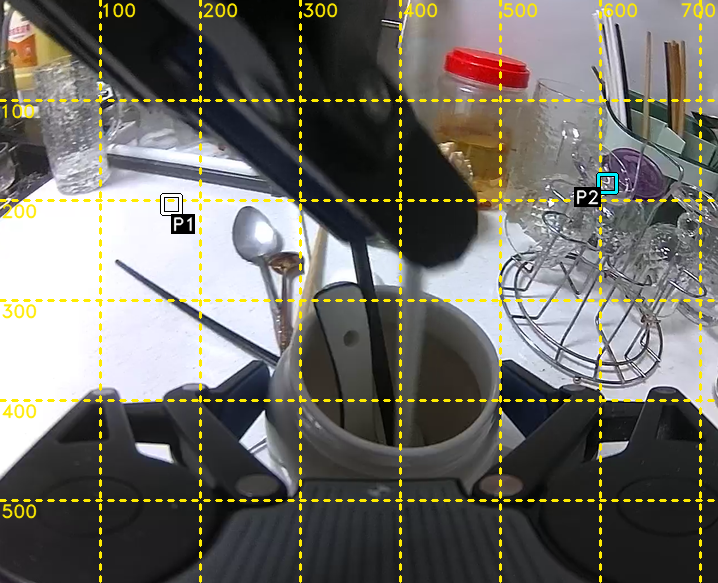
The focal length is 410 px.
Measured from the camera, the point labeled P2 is 11 inches away.
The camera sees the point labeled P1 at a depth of 16 inches.
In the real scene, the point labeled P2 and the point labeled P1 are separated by 16 inches, point to point.
